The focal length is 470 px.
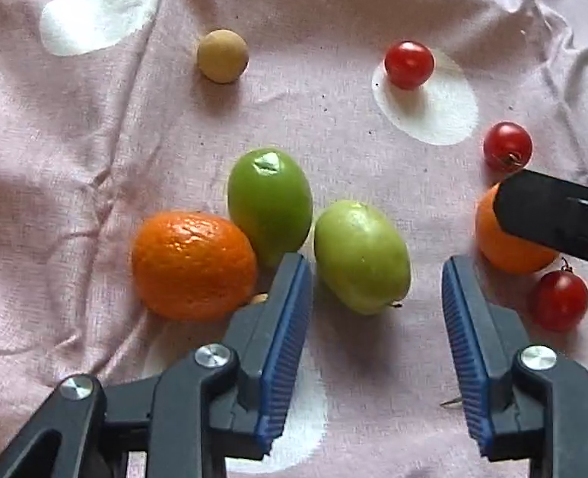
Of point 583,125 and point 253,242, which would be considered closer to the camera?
point 253,242

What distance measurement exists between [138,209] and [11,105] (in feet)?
0.268

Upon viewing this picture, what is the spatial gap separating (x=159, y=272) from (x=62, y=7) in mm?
157

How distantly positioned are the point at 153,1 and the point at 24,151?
0.318 ft

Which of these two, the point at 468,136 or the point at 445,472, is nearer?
the point at 445,472

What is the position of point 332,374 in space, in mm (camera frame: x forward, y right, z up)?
(176, 13, -53)

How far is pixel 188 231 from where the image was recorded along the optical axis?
0.146m

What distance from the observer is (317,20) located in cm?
24.8

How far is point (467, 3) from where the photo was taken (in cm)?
26.2

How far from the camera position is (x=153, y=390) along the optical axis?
0.286 ft

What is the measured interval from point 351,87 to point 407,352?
14.4 centimetres

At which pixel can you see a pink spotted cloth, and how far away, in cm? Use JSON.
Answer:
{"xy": [3, 125], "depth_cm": 16.9}

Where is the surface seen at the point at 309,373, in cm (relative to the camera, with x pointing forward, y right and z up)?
(17.4, 0.5, -5.2)

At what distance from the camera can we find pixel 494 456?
0.070m

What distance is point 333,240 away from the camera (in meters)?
0.169

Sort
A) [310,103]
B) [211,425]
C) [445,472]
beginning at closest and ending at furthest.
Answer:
[211,425] → [445,472] → [310,103]

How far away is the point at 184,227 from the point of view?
147 millimetres

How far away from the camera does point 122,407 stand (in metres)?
0.083
